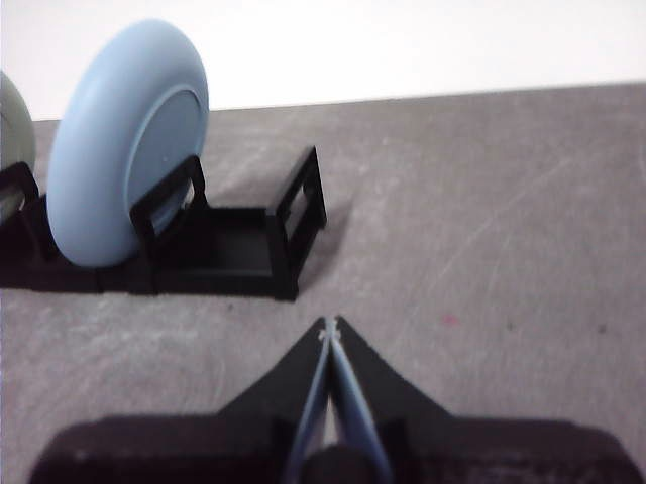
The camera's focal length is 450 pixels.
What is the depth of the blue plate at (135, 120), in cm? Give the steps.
True span: about 17.3 cm
Edge pixels: (56, 243), (189, 42)
Span in the image = sqrt((189 - 56)^2 + (243 - 42)^2) = 241 px
Depth = focal length * true span / span in the image = 450 * 17.3 / 241 = 32.3 cm
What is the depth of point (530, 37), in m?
0.674
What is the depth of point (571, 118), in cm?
57.2
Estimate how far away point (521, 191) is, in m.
0.436
